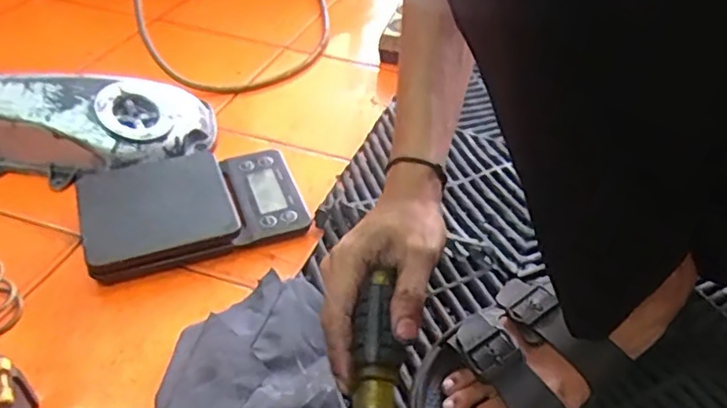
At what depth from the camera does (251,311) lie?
50.6 cm

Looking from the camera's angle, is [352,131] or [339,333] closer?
[339,333]

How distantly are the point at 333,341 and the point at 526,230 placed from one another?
11.06 inches

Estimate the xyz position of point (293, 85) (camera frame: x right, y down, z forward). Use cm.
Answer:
(-8.3, -14.5, 80.9)

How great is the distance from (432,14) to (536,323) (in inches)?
9.43

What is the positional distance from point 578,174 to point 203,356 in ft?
1.24

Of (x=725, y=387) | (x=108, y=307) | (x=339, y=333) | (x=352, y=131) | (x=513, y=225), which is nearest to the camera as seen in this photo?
(x=339, y=333)

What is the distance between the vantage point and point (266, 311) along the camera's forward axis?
501 mm

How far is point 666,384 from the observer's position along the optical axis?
0.47m

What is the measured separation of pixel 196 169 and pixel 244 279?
0.494ft

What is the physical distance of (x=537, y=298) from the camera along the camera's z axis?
1.516 ft

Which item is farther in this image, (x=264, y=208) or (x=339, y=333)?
(x=264, y=208)

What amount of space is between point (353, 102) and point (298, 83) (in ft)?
0.27

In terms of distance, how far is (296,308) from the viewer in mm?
502

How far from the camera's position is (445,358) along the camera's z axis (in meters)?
0.46

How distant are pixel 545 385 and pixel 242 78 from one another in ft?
1.82

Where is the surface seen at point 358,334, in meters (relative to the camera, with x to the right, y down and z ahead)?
(-0.002, 0.083, 0.390)

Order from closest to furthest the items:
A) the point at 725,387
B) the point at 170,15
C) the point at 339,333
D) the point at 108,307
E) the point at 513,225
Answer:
the point at 339,333
the point at 725,387
the point at 108,307
the point at 513,225
the point at 170,15

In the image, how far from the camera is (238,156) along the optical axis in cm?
66.6

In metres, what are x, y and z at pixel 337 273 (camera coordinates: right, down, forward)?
(-0.015, 0.045, 0.402)

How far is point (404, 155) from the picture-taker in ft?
1.50

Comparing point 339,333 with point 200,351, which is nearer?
point 339,333

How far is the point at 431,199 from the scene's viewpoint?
1.465ft
